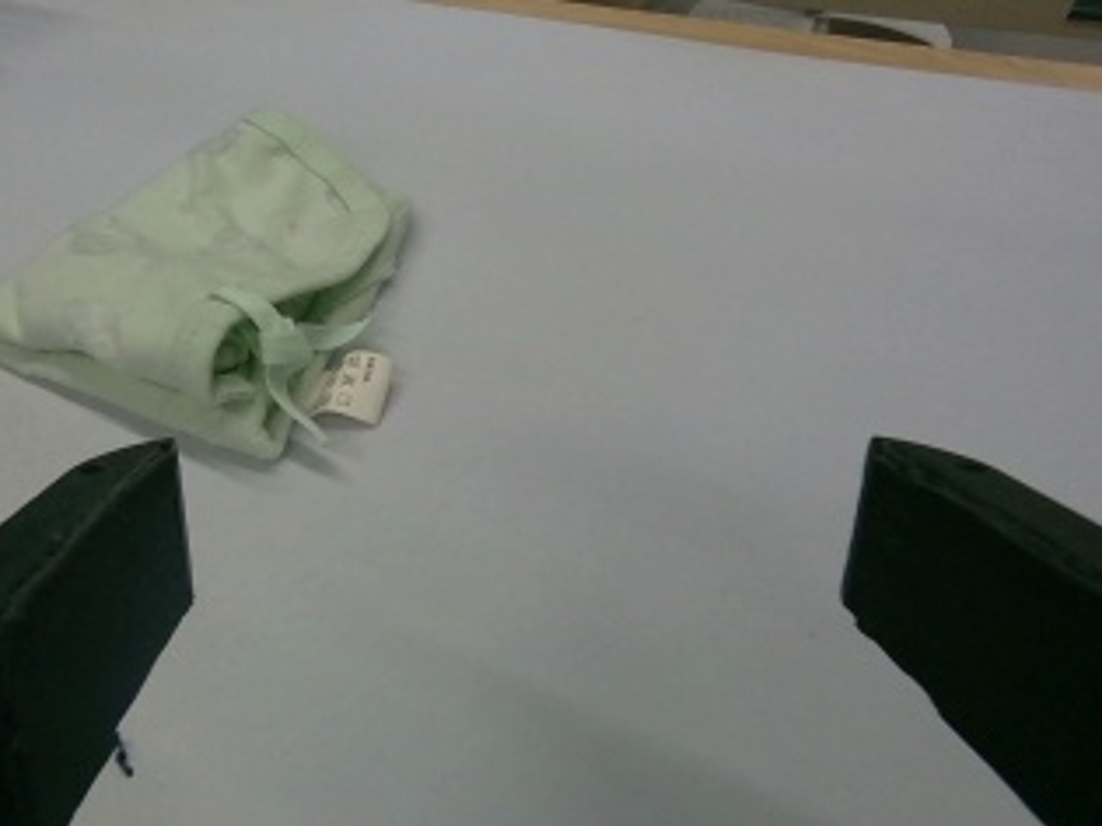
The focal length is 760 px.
Operator: How far is the small white label at pixel (358, 386) to the garment at pixel (183, 292)?
Robot: 2.0 in
Operator: Could you tell me the width of the small white label at pixel (358, 386)?
Robot: 0.6 in
Operator: How far back from the lens is the garment at pixel (183, 292)?
Robot: 7.5 in
